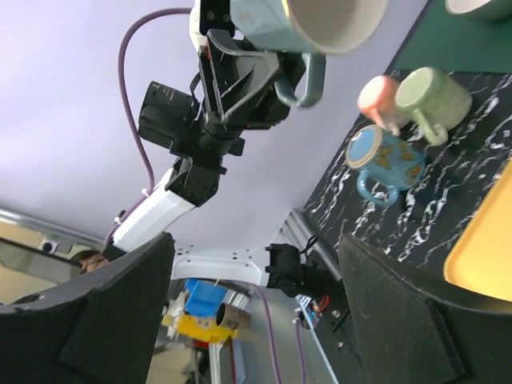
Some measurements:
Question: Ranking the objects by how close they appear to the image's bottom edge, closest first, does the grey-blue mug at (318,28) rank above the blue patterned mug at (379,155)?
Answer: No.

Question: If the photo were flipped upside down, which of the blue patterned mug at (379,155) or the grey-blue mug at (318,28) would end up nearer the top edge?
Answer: The blue patterned mug.

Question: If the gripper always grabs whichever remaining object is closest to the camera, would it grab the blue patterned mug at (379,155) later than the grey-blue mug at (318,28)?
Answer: Yes.

